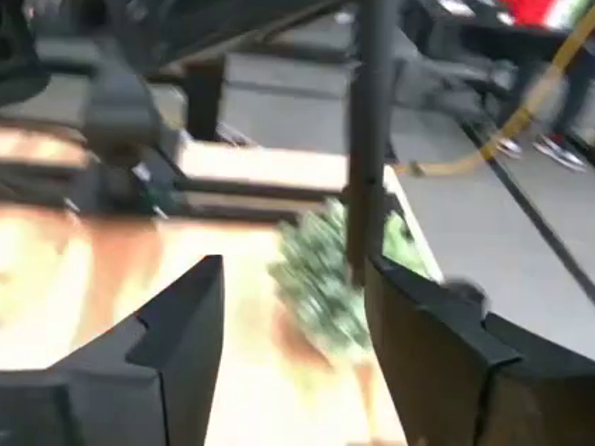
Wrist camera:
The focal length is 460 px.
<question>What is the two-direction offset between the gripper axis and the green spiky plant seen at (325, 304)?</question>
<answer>Right 4.6 cm, down 16.5 cm</answer>
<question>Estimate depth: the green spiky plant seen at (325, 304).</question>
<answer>About 38.1 cm</answer>
